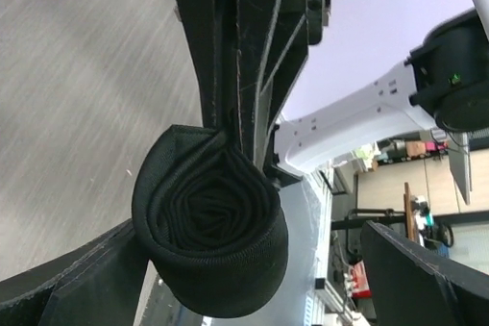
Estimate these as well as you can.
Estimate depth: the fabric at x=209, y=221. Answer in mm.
135
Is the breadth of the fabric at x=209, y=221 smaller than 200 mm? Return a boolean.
true
